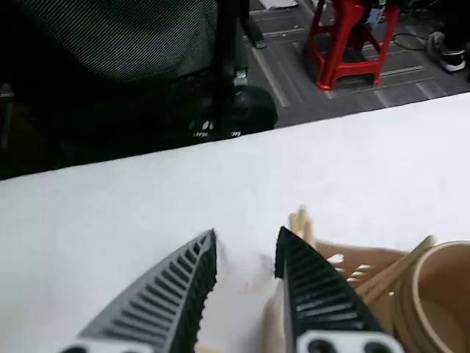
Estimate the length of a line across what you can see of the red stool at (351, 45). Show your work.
True size ~ 37.2 cm
Endpoints: (309, 33), (385, 55)
Size in pixels = sqrt((385 - 309)**2 + (55 - 33)**2) = 79 px
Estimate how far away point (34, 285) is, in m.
0.356
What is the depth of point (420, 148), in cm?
46.1
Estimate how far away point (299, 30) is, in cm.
186.3
